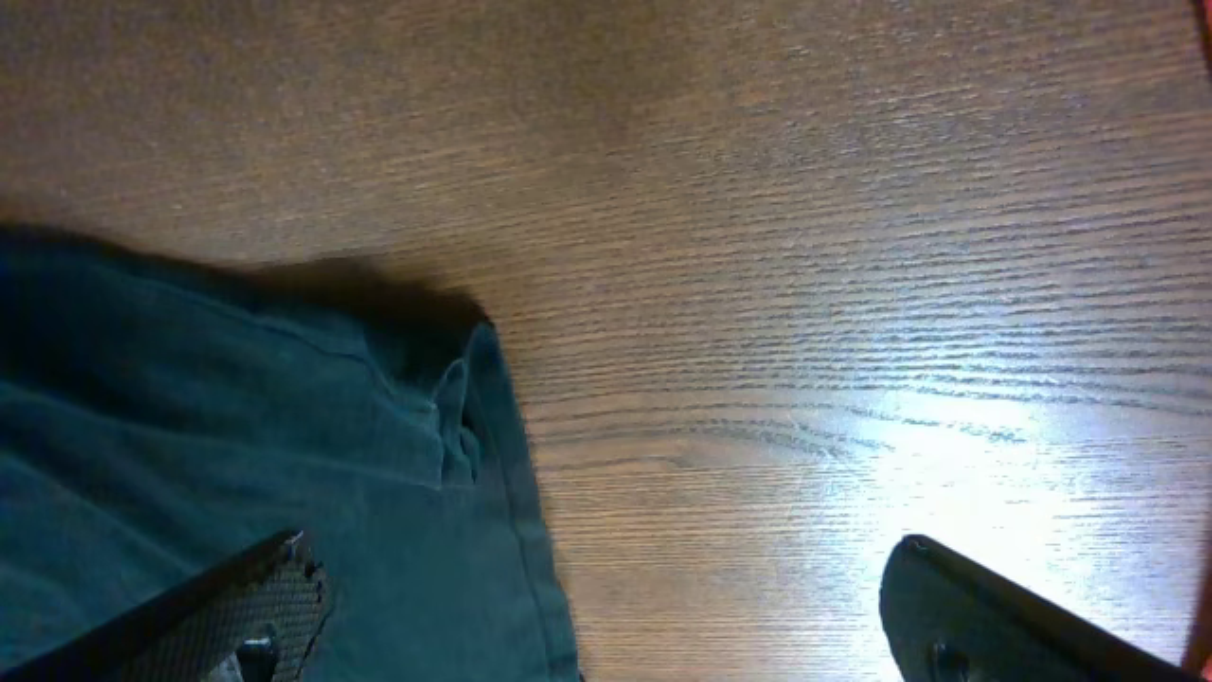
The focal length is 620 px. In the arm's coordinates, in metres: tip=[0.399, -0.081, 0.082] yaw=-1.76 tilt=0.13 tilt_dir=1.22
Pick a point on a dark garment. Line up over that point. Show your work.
Dark garment: pixel (224, 417)
Spot straight below the gripper: (641, 336)
Offset right in the image ≈ -0.143 m
Offset up in the image ≈ -0.040 m
Image right, in the arm's axes = (cos(yaw), sin(yaw)) = (cos(-1.76), sin(-1.76)) = (-0.188, -0.982)
Image up, in the arm's axes = (-sin(yaw), cos(yaw)) = (0.982, -0.188)
Move = offset right × image right + offset up × image up = -0.143 × (-0.188, -0.982) + (-0.040) × (0.982, -0.188) = (-0.012, 0.148) m
New position = tip + move = (0.399, -0.081) + (-0.012, 0.148) = (0.387, 0.067) m
Length of the move = √((-0.012)² + 0.148²) = 0.148 m
Already lined up (within 0.02 m)? 0.148 ≥ 0.02, so no
